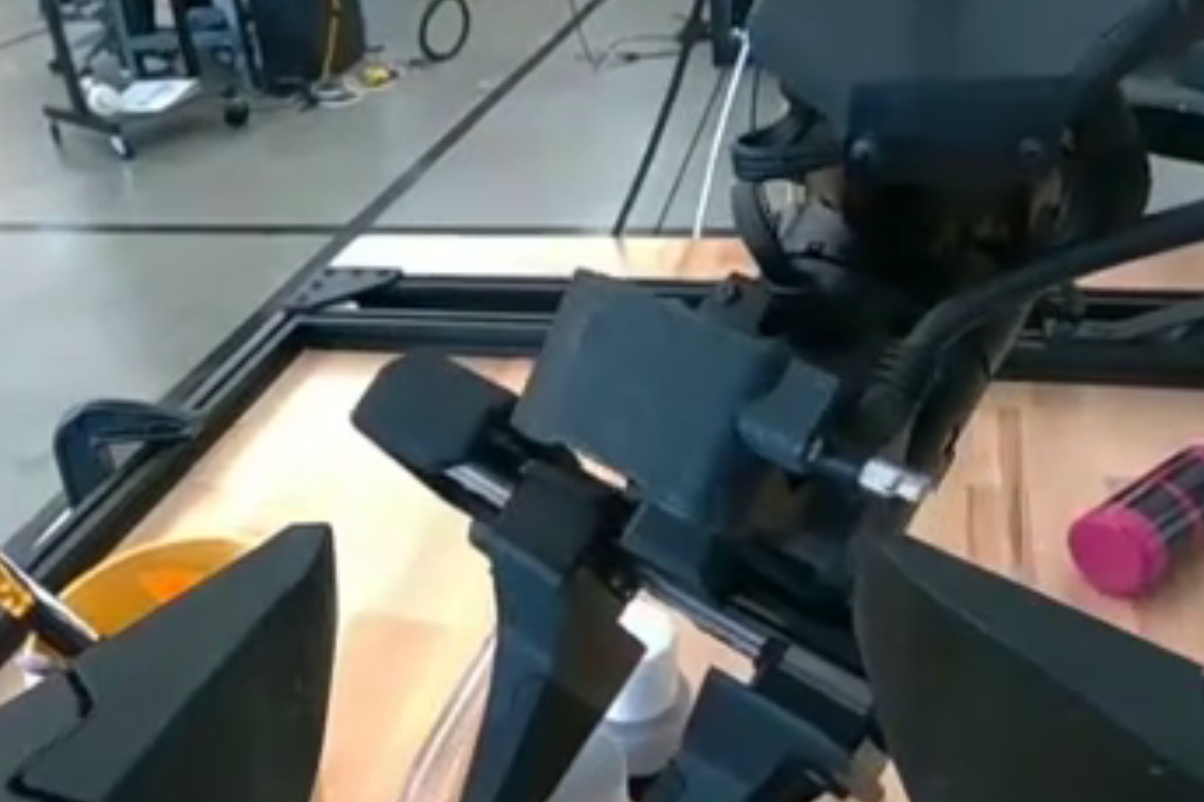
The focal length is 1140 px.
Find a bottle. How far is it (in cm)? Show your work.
Location: (1174, 509)
Edge pixels: (1149, 474), (1200, 545)
Size in the image = √((1200 - 1149)² + (545 - 474)²) = 87 px
True size ≈ 3.2 cm
Depth = focal length · true size / size in the image = 1140 · 3.2 / 87 = 41.9 cm
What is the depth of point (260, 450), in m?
0.619
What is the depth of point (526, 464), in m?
0.259
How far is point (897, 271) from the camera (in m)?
0.236
